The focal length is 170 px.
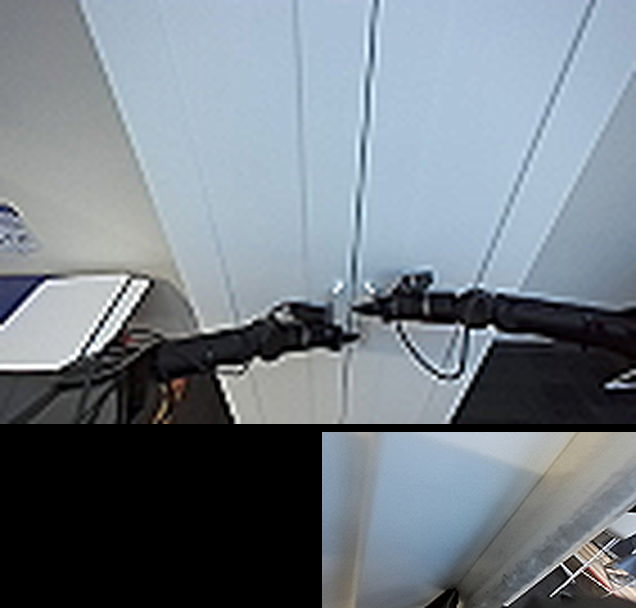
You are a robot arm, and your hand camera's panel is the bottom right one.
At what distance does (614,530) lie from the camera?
1.251 m
